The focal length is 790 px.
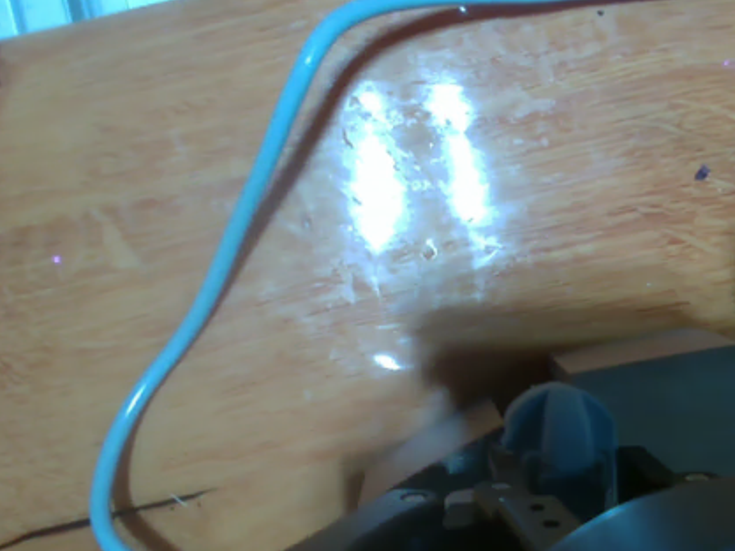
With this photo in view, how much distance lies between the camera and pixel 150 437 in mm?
282

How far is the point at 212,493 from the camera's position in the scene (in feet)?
0.923

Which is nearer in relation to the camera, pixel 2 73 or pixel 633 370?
pixel 633 370

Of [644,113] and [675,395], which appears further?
[644,113]

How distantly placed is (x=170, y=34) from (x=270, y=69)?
0.117ft

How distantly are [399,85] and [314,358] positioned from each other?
0.098m

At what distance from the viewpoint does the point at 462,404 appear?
0.900ft

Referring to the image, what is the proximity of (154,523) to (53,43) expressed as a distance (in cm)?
16.8

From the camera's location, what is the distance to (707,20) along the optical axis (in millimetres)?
265

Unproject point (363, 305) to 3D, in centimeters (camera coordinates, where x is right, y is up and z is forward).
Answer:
(-0.1, -1.0, 27.6)

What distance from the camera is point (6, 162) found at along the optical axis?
0.931ft

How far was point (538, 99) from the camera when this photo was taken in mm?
270

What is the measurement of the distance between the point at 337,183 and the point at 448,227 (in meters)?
0.041

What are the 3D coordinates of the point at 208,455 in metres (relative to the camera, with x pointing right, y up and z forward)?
(-0.055, -0.062, 0.281)

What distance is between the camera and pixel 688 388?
220mm

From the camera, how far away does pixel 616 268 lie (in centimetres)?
26.9
